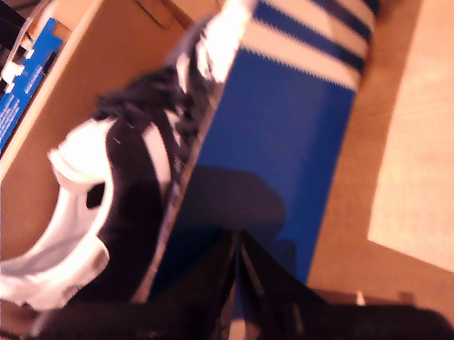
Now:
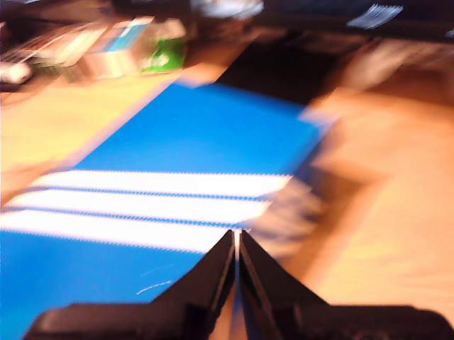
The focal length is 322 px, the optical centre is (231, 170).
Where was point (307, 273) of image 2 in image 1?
[354, 143]
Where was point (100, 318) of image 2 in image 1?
on the gripper
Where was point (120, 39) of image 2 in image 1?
out of view
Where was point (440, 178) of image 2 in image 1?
out of view
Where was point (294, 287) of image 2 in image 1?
on the gripper
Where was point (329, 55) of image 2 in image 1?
out of view
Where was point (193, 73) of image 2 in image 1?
out of view
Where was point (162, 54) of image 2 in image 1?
out of view
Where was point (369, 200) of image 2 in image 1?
[428, 18]
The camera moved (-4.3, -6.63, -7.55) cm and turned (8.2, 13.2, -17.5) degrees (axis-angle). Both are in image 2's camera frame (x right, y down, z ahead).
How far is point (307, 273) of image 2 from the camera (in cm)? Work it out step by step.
In image 1: (354, 143)
Lens distortion: small
With the camera's turn undone = (354, 143) rotated by (-8.2, -13.2, 17.5) degrees = (271, 214)
Disparity in y = 214 - 273 = -59 px
Pixels from centre = 214 - 170 = 44 px
Depth = (focal length * move down - pixels from centre * move ahead) / disparity = (322 * (-6.63) - 44 * (-7.55)) / (-59) = (-2134.86 - (-332.2)) / (-59) = -1802.66 / (-59) = 30.6 cm
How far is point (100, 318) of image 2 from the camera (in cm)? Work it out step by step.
In image 1: it moves with the camera, so can't triangulate
Estimated depth: about 5.5 cm
